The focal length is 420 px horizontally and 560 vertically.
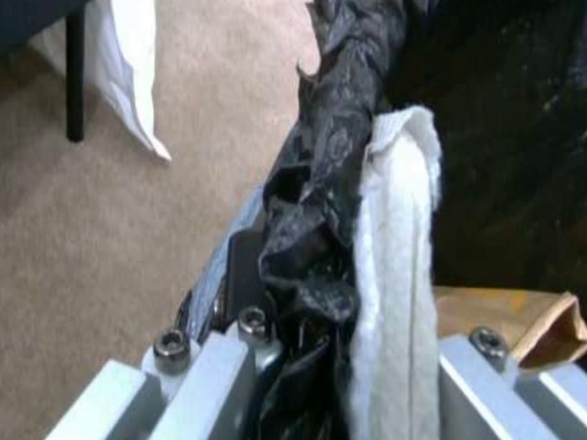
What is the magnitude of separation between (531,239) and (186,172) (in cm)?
56.5

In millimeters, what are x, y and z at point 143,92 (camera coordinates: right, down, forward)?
(-227, -145, 616)

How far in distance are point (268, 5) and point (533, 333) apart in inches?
41.58

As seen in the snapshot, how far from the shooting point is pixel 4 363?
435 millimetres

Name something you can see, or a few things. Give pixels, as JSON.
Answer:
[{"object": "white cloth", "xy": [398, 279]}, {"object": "black bag", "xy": [329, 177]}]

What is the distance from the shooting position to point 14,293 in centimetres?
47.7

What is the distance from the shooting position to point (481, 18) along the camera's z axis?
6.05 inches

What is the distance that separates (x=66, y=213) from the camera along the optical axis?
0.561 metres

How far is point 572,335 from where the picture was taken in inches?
7.97

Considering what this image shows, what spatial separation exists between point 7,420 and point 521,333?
47.0cm

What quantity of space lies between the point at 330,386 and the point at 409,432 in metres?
0.017

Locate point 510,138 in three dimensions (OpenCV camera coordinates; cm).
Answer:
(9.6, -2.7, 19.3)

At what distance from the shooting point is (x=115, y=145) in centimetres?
65.9

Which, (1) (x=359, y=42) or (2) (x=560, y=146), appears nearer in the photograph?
(1) (x=359, y=42)

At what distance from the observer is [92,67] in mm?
646

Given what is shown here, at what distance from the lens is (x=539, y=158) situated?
0.197 m

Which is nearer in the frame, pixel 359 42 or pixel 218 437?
pixel 218 437

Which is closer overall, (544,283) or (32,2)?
(544,283)
